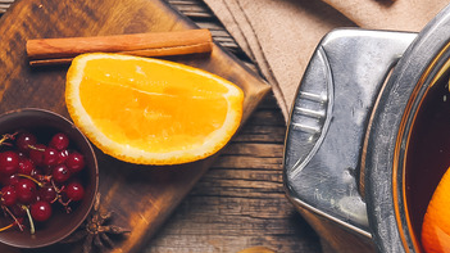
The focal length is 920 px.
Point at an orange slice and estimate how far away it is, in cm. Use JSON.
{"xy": [151, 108], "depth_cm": 42.1}
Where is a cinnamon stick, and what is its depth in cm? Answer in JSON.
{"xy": [119, 45], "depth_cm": 42.9}
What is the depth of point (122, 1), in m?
0.437
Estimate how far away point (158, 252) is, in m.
0.456
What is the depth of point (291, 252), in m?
0.453
